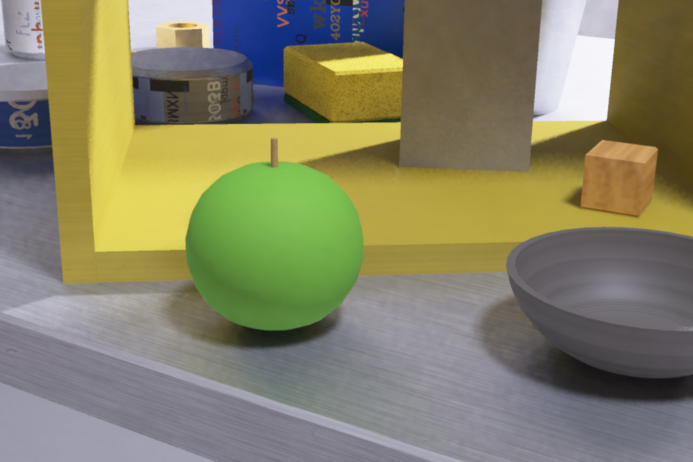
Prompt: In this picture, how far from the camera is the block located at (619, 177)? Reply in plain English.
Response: Roughly 46.0 cm from the viewpoint.

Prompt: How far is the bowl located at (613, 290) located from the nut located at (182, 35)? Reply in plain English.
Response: The distance is about 54.5 cm.

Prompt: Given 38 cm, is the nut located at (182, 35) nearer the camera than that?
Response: no

